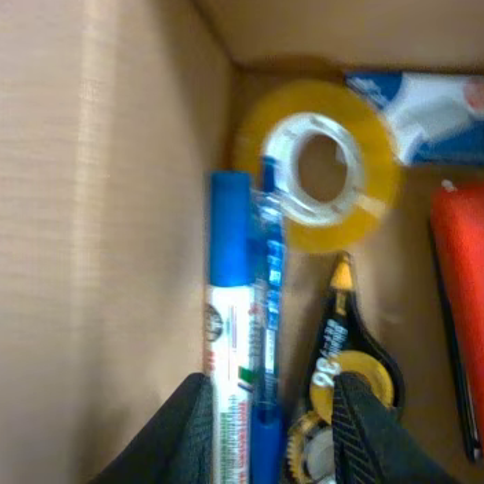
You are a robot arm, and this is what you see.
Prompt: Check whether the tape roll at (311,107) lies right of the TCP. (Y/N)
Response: Y

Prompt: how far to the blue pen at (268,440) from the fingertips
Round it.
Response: approx 0.08 metres

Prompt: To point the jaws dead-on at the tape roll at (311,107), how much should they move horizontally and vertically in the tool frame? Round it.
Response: Move 0.01 metres right and 0.05 metres up.

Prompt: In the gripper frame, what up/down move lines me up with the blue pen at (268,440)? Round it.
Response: Go 0.07 metres down.

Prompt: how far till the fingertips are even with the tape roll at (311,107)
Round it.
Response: 0.08 metres ahead.

